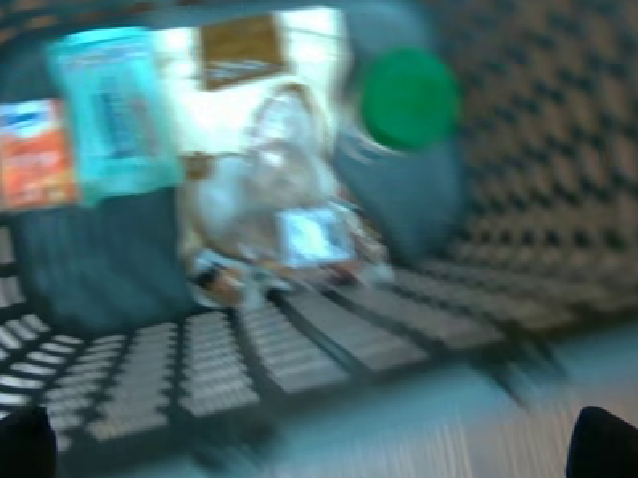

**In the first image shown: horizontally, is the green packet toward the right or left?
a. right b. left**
b.

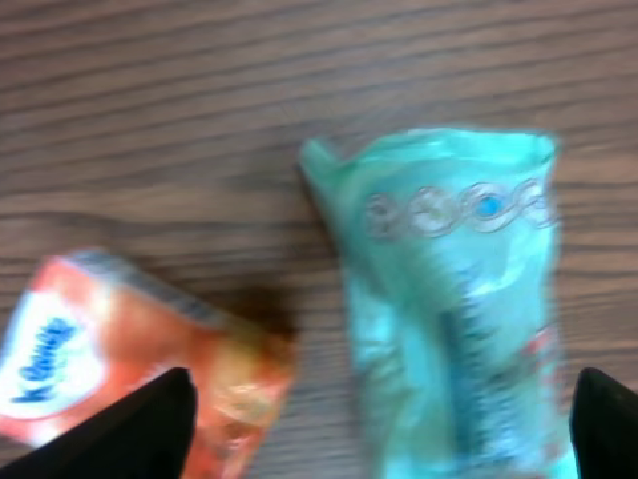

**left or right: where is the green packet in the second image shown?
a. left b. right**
b.

